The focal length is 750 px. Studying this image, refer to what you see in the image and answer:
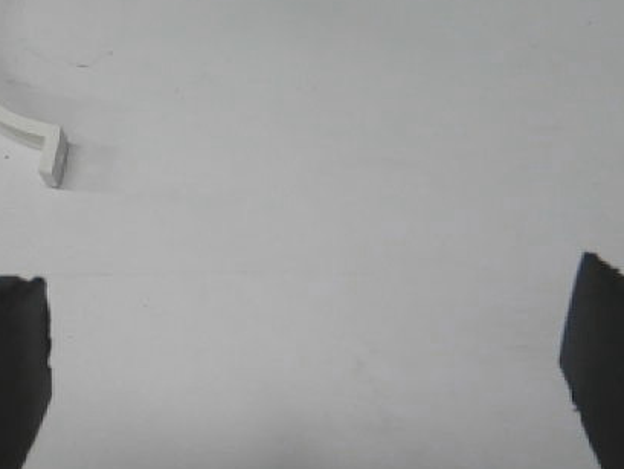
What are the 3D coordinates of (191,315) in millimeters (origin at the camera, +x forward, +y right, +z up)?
(314, -50, -33)

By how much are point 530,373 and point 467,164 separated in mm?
95

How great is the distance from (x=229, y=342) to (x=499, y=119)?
0.532ft

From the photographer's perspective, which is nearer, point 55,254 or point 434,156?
point 55,254

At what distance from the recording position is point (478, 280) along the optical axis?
1.092 ft

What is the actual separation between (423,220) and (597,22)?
14.4 cm

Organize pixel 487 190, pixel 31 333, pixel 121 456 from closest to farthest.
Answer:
pixel 31 333, pixel 121 456, pixel 487 190

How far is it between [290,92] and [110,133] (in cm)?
8.3

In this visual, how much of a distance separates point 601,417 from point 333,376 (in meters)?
0.209

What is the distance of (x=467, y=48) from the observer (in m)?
0.361

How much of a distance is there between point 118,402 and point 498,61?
0.231 meters

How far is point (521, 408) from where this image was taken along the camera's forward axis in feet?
1.056

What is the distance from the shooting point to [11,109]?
0.325 metres

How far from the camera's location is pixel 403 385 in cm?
31.8

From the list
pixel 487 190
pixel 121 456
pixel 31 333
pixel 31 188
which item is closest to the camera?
pixel 31 333

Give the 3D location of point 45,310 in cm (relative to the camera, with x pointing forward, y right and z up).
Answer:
(11.5, -4.0, -1.1)

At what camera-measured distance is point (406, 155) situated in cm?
34.3

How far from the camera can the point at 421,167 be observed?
34.3 centimetres

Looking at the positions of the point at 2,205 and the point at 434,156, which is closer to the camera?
the point at 2,205

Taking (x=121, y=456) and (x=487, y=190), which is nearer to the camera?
(x=121, y=456)

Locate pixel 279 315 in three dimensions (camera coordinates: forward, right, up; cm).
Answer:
(31.8, -1.3, -3.3)

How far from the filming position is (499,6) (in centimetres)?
36.9

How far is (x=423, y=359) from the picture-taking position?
321mm
